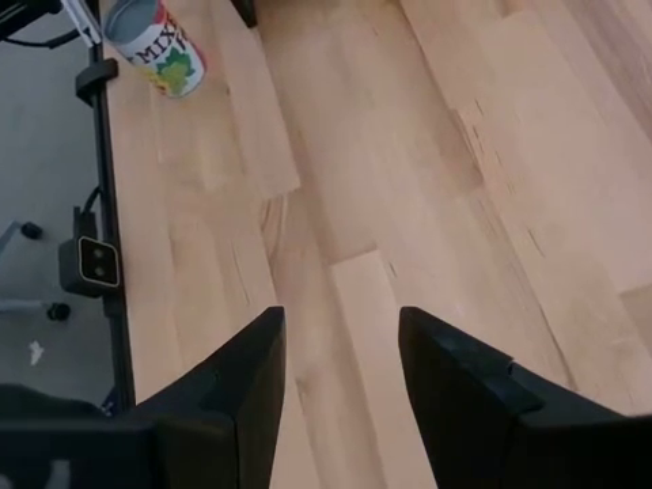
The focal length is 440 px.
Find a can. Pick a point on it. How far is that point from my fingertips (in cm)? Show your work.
Where the fingertips would meet: pixel (348, 323), depth: about 10.9 cm
Can: pixel (144, 33), depth: about 40.2 cm
Forward = object depth - fingertip depth = 40.2 - 10.9 = 29.3 cm
Right of the fingertips: about -15.8 cm
Down from the fingertips: about -21.6 cm
Straight-line distance = sqrt(forward^2 + right^2 + down^2) = sqrt(29.3^2 + (-15.8)^2 + (-21.6)^2) = 39.7 cm
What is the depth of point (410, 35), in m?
0.399
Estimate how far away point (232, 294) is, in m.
0.383
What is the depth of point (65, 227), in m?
1.628
